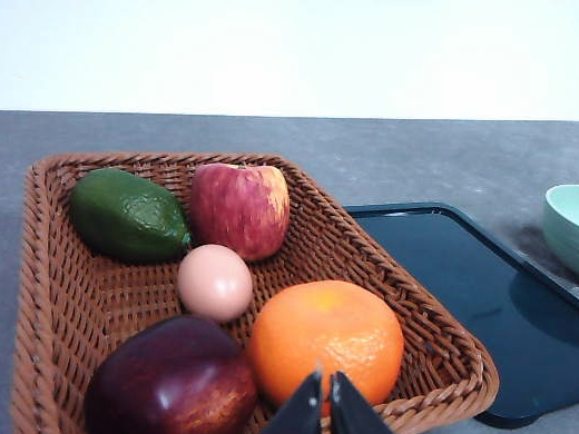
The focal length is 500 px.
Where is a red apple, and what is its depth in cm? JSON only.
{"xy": [239, 207], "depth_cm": 33.5}
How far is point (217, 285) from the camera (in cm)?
28.8
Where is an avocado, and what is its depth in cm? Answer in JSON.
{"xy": [128, 215], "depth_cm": 32.7}
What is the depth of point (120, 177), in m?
0.343
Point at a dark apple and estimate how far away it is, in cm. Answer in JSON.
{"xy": [169, 385], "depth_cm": 19.3}
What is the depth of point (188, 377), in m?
0.197
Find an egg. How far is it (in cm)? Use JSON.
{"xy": [214, 282], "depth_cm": 28.9}
